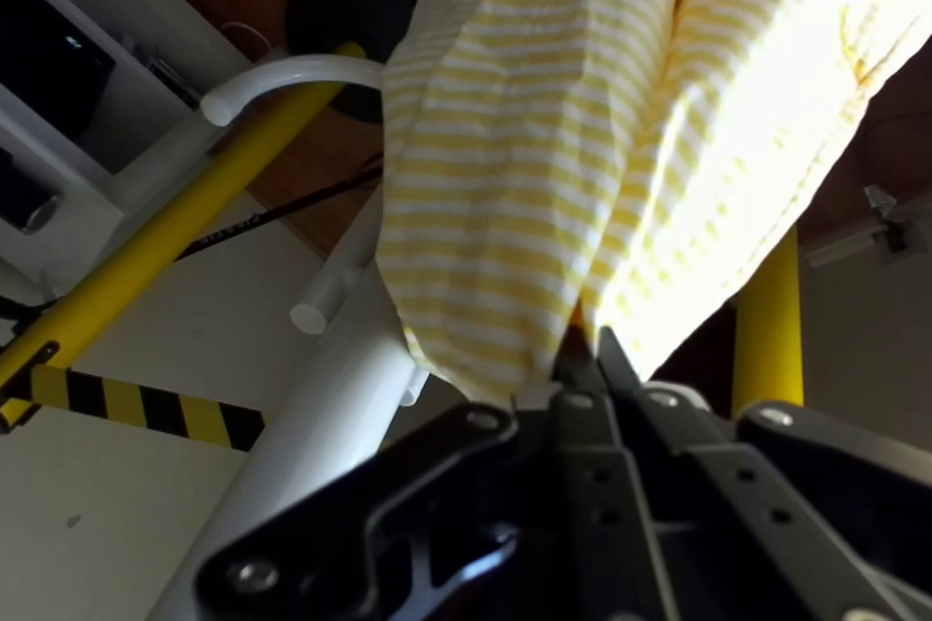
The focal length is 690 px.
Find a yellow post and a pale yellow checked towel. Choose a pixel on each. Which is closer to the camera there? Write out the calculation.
Yellow post: pixel (767, 360), depth ≈ 67.7 cm
Pale yellow checked towel: pixel (621, 122), depth ≈ 17.2 cm
Comparison: 17.2 < 67.7
Closer to the camera: pale yellow checked towel
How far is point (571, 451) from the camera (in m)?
0.105
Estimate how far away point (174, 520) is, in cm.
144.0
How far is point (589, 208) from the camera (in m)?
0.165
